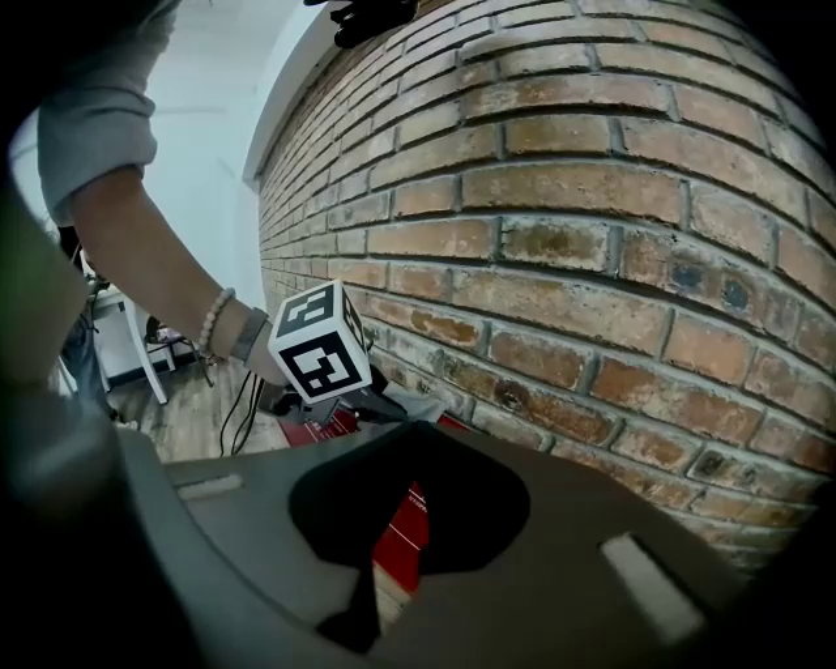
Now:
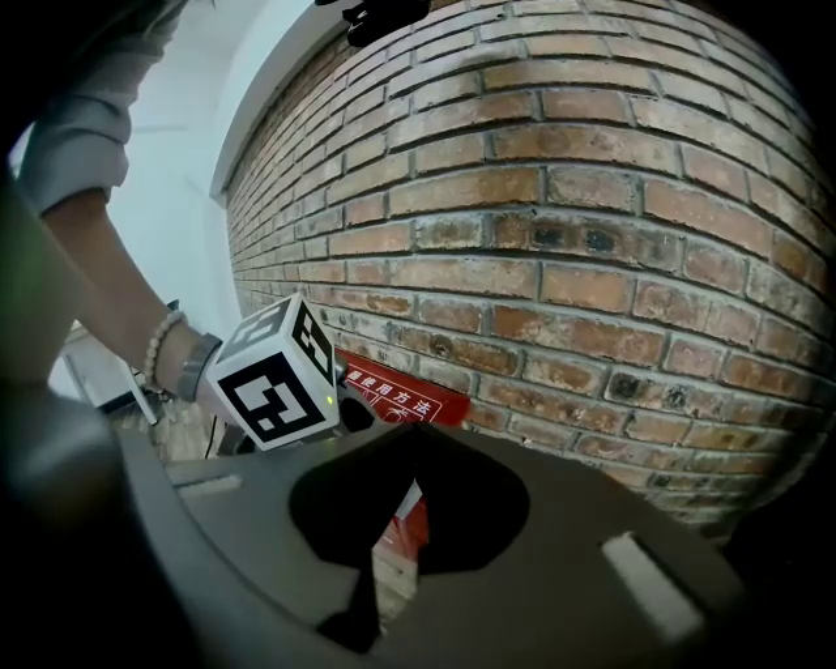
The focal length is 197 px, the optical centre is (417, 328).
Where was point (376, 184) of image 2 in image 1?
[444, 164]
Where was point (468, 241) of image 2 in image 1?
[584, 260]
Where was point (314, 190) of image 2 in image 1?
[354, 171]
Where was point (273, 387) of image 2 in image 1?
moved
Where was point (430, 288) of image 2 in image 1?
[512, 317]
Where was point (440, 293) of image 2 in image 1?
[527, 326]
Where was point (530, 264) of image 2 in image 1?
[662, 310]
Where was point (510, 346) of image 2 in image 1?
[608, 412]
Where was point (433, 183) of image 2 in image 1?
[533, 169]
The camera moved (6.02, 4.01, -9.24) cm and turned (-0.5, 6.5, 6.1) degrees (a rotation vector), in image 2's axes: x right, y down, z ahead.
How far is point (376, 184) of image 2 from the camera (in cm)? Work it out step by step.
In image 1: (444, 164)
Lens distortion: too large to triangulate
Depth by eye ≈ 30.5 cm
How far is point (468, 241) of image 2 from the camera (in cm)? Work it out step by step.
In image 1: (584, 260)
Lens distortion: too large to triangulate
Depth by eye ≈ 25.5 cm
